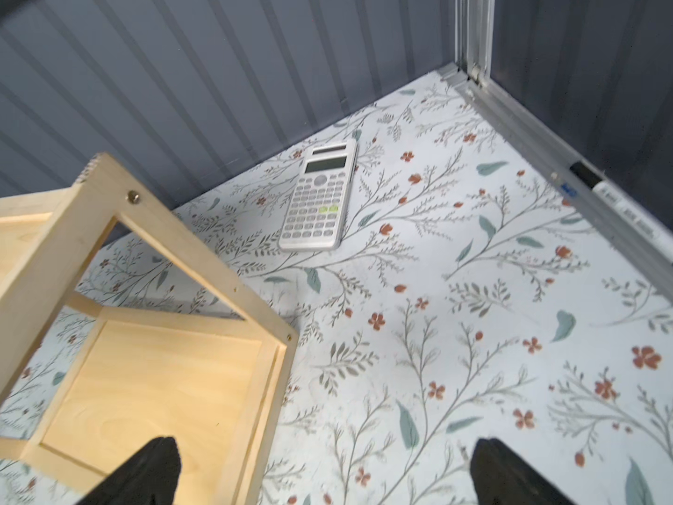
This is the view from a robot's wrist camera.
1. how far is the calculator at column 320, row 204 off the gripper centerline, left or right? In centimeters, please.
Left: 1.3 centimeters
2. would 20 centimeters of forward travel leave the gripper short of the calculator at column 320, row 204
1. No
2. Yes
2. Yes
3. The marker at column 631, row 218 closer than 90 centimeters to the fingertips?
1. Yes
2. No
1. Yes
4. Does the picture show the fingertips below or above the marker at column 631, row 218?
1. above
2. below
2. below
